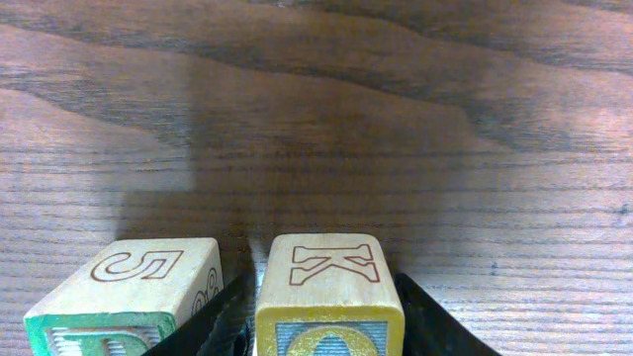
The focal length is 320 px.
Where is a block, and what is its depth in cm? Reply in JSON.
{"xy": [328, 312], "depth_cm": 6.4}
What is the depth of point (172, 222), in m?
0.09
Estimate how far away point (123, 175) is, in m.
0.09
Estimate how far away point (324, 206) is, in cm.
8.9
